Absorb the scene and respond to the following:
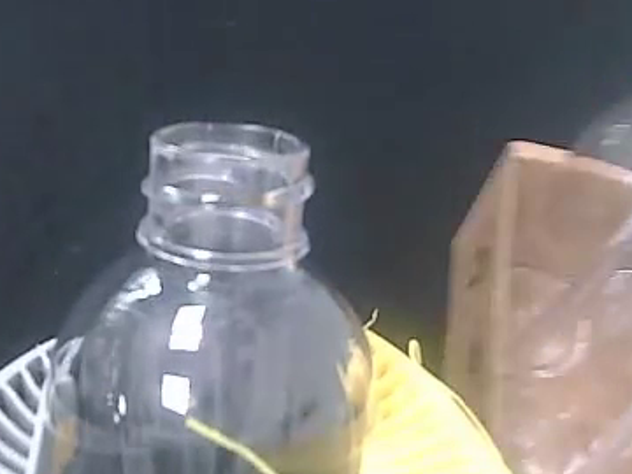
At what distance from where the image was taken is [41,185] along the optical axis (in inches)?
10.43

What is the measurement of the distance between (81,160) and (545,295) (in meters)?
0.160

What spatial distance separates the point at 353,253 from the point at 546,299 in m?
0.061

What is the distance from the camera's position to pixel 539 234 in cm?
25.5

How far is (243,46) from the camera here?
0.318m

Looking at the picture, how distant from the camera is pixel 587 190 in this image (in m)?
0.240

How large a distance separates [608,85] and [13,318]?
249 mm

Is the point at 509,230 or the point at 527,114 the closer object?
the point at 509,230

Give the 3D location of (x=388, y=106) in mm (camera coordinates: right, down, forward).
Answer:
(27, -50, 313)

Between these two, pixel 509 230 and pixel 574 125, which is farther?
pixel 574 125

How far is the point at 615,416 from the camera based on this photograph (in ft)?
0.844

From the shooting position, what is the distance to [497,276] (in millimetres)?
225

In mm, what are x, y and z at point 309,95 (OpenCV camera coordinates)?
(-2, -54, 309)

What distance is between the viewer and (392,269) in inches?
10.75

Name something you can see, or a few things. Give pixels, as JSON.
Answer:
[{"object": "clear bottle", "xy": [223, 359]}]

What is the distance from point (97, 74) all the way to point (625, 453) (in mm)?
219

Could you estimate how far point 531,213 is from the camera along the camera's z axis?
0.251 meters
